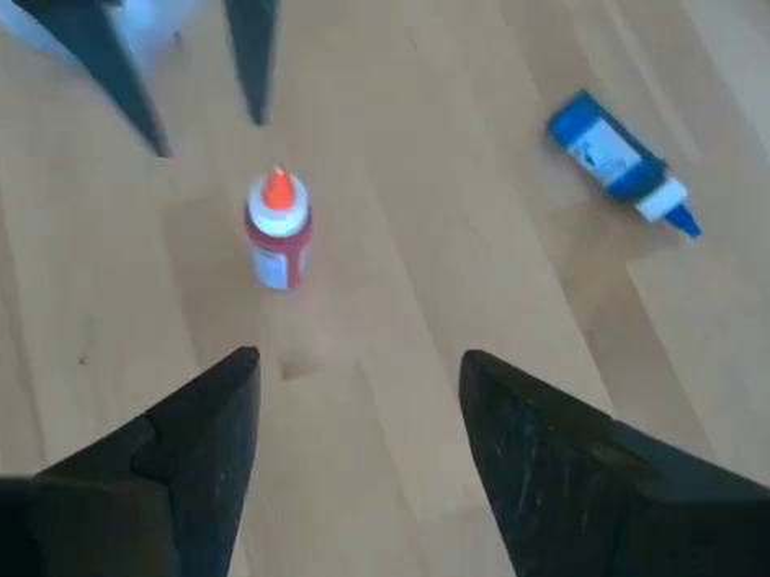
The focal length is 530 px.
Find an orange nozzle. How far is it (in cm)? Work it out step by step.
Pixel: (277, 193)
Edges: (278, 167), (278, 210)
Apparent span = 210 - 167 = 43 px
Real span ≈ 1.9 cm
Depth = focal length · real span / apparent span = 530 · 1.9 / 43 = 23.4 cm
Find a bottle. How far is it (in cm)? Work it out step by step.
Pixel: (630, 170)
Edges: (561, 110), (700, 234)
Apparent span = √((700 - 561)² + (234 - 110)²) = 186 px
Real span ≈ 11.8 cm
Depth = focal length · real span / apparent span = 530 · 11.8 / 186 = 33.6 cm
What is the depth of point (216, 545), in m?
0.078
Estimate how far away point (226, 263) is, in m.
0.335
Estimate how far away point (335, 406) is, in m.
0.314
